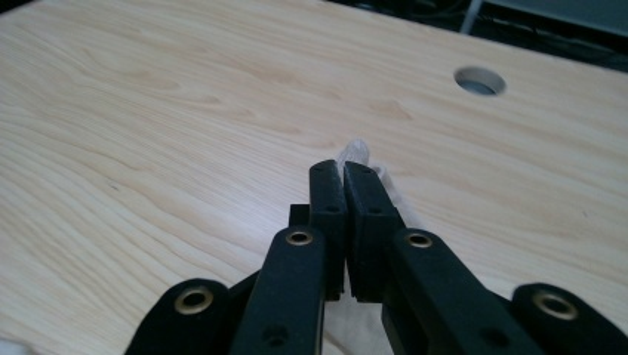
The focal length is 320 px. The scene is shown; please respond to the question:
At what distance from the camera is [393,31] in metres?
0.38

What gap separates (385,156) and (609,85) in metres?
0.26

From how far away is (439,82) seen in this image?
1.049 feet

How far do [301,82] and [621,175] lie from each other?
0.28 meters

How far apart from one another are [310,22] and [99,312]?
1.180 feet

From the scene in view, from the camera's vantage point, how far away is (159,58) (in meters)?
0.34

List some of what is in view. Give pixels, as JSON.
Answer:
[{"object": "pinched sock", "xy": [356, 154]}]

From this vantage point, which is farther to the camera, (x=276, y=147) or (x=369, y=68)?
(x=369, y=68)

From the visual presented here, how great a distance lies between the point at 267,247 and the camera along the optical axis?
205mm

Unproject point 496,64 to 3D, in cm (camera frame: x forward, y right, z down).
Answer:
(34.3, 19.7, -12.1)

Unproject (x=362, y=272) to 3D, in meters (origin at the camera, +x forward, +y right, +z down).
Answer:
(0.079, 0.012, 0.023)

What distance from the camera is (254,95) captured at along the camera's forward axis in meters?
0.30

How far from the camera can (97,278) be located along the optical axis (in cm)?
19.2

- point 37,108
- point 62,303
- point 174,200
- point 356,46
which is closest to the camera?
point 62,303

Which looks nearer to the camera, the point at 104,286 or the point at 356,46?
the point at 104,286

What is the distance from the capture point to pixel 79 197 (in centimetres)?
22.9

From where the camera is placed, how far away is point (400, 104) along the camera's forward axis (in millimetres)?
297

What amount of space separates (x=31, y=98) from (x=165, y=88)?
4.76 inches
